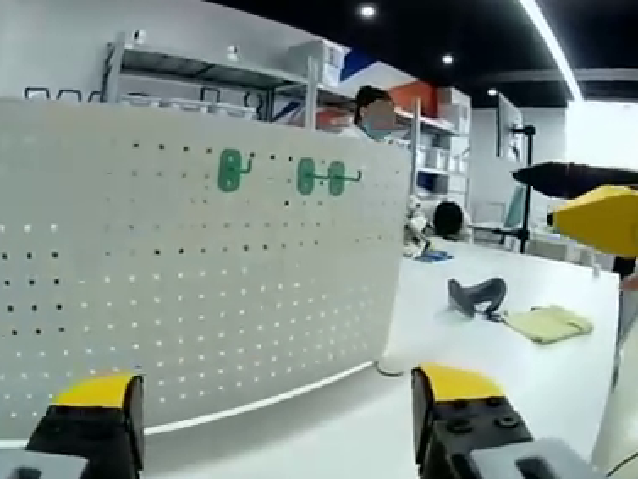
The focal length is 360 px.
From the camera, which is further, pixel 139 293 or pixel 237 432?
pixel 237 432

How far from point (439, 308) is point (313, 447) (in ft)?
2.049

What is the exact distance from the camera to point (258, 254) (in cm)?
40.7

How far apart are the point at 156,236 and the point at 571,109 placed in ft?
19.956

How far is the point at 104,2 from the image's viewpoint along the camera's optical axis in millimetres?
1934

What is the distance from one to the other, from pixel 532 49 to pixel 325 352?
487.0 cm

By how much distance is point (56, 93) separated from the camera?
188.9cm

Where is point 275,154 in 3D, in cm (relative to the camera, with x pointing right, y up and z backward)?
(-4.9, 9.6, -39.5)

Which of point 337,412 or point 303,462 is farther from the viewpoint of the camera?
point 337,412

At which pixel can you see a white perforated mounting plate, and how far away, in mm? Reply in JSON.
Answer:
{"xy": [127, 268], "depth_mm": 310}

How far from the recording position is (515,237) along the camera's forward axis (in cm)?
205.6

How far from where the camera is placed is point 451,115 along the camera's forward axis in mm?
4632

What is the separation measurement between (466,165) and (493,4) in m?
2.350

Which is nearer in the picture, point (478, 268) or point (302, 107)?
point (478, 268)

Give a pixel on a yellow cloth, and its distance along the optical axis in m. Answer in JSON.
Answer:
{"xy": [549, 324], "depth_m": 0.755}

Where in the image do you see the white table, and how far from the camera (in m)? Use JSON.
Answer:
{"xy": [347, 454], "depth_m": 0.377}

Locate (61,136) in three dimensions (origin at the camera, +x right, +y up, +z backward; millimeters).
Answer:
(-223, 87, -244)

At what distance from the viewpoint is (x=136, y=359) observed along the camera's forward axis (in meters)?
0.331

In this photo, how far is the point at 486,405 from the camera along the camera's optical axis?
0.277 ft

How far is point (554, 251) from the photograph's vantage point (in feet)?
8.991
